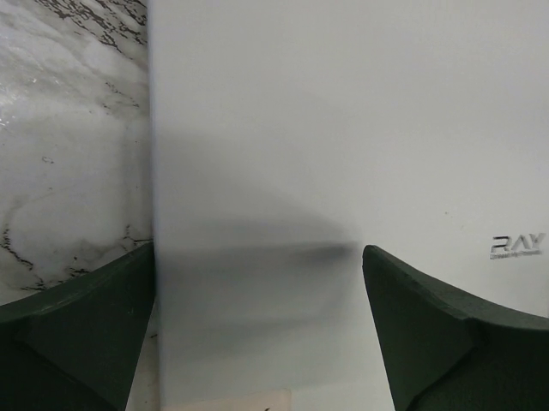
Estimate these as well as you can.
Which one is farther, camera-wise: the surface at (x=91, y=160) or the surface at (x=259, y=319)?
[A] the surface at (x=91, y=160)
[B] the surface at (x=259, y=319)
B
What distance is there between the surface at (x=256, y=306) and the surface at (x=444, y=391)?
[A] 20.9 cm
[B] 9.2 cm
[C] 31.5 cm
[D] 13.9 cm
B
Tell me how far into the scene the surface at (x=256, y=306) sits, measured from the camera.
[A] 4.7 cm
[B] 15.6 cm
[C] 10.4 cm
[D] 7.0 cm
B
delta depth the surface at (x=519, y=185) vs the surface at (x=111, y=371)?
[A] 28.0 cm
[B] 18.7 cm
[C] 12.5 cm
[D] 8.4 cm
D
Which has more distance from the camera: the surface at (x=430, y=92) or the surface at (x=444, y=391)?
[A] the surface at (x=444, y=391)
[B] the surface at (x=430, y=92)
B
